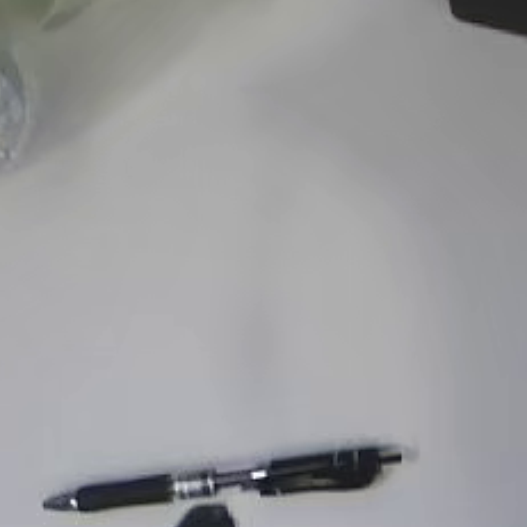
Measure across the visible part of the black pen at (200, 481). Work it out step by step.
Physical size ~ 13.6 cm
Edge pixels: (61, 493), (395, 465)
Size in the image = sqrt((395 - 61)**2 + (493 - 465)**2) = 335 px
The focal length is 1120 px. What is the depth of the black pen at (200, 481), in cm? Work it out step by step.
Distance from the camera = focal length * physical size / size in the image = 1120 * 13.6 / 335 = 45.5 cm
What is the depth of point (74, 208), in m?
0.486
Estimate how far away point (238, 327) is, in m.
0.459
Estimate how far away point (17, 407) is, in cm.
47.2
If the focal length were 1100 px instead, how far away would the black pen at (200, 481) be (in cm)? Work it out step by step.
Distance from the camera = focal length * physical size / size in the image = 1100 * 13.6 / 335 = 44.7 cm
